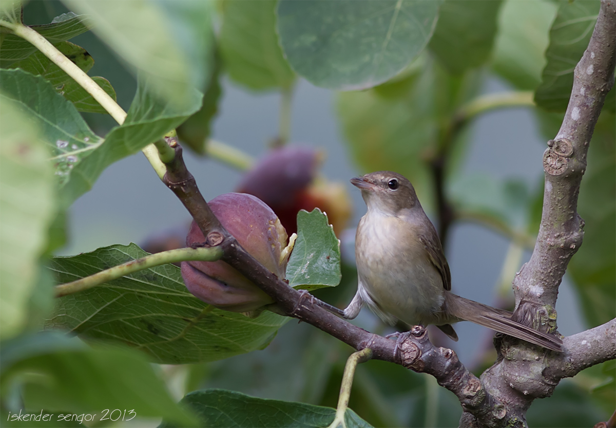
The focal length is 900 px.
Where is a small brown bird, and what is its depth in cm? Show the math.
Position in the image: (415, 267)
Opposite edges: (350, 180), (554, 350)
Size in the image = √((554 - 350)² + (350 - 180)²) = 266 px
Physical size ≈ 12.2 cm
Depth = focal length × physical size / size in the image = 900 × 12.2 / 266 = 41.3 cm
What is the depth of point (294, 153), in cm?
46.7
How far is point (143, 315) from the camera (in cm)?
28.4
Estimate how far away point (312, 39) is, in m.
0.33
